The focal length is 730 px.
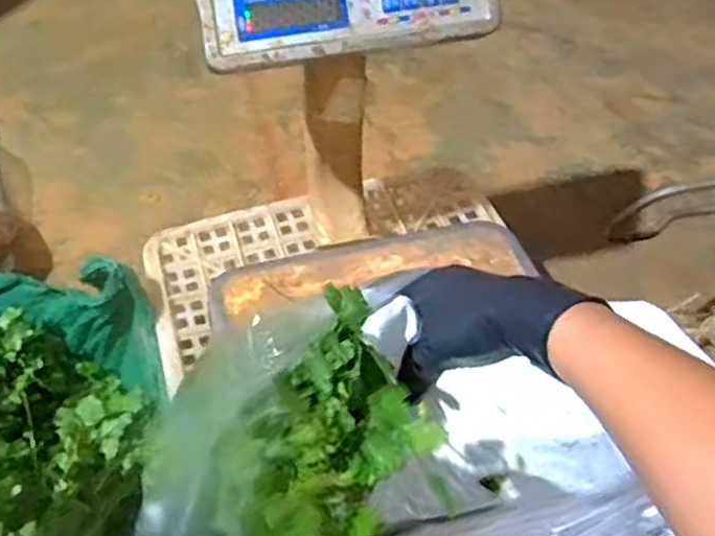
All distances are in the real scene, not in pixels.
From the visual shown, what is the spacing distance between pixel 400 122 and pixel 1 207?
0.677 metres

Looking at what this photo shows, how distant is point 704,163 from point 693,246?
281 millimetres

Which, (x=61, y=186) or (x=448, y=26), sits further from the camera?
(x=61, y=186)

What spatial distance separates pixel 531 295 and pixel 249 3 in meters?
0.310

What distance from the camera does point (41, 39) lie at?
150.7 centimetres

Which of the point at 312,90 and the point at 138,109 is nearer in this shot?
the point at 312,90

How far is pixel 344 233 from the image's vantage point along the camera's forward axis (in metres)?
0.779

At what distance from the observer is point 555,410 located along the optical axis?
47.7 cm

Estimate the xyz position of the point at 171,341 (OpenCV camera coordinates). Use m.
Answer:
(-0.192, 0.075, 0.738)

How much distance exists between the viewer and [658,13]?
4.851 ft

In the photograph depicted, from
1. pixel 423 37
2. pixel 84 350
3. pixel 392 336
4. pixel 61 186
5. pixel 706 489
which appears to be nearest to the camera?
pixel 706 489

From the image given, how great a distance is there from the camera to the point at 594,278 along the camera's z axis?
3.361 ft

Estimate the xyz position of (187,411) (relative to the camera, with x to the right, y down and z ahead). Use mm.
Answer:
(-95, 79, 403)

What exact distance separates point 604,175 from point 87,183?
2.686 feet

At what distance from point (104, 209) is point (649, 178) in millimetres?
827

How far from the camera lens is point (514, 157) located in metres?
1.213

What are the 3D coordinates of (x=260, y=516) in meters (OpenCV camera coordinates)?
(-0.046, 0.114, 0.342)

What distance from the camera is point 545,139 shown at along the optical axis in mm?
1276

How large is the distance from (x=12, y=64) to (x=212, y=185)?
0.687m

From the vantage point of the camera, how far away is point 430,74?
135.0cm

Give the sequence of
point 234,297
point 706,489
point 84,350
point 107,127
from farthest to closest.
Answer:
point 107,127 > point 84,350 > point 234,297 > point 706,489

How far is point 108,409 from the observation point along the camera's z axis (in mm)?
738

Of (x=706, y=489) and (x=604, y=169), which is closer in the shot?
(x=706, y=489)
